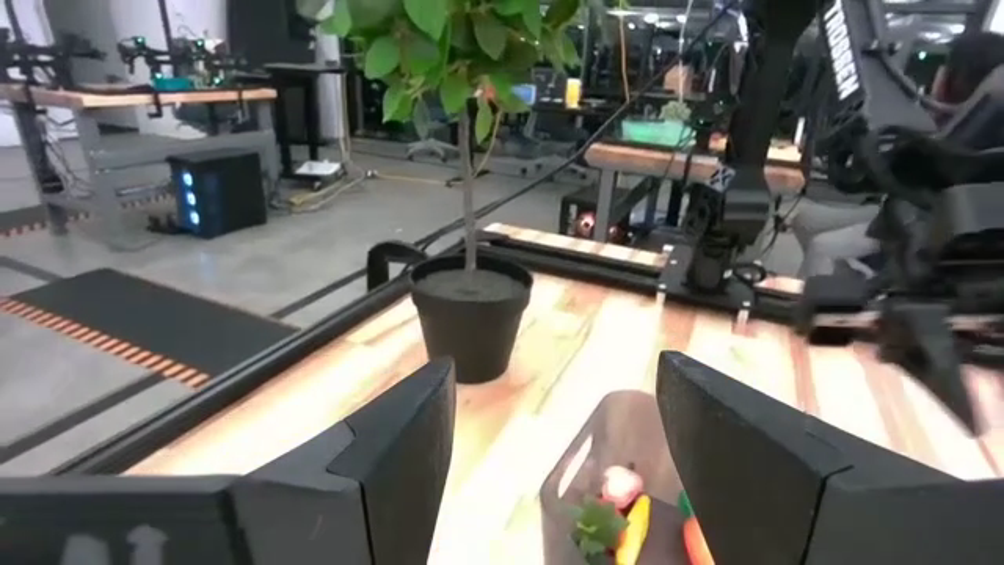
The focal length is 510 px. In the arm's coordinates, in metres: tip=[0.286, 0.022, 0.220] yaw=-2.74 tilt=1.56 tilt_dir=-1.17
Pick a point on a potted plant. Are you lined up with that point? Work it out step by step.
Potted plant: pixel (466, 298)
Spot straight below the gripper: below the image
Error right in the image ≈ -0.038 m
Error up in the image ≈ 0.340 m
Image right, in the arm's axes = (cos(yaw), sin(yaw)) = (cos(-2.74), sin(-2.74)) = (-0.920, -0.391)
Image up, in the arm's axes = (-sin(yaw), cos(yaw)) = (0.391, -0.920)
Move = error right * image right + error up * image up = -0.038 * (-0.920, -0.391) + 0.340 * (0.391, -0.920) = (0.168, -0.298) m
Target = tip + move = (0.286, 0.022) + (0.168, -0.298) = (0.454, -0.276) m
Length of the move = sqrt(0.168^2 + (-0.298)^2) = 0.342 m
Lined up (within 0.02 m)? 0.342 >= 0.02, so no
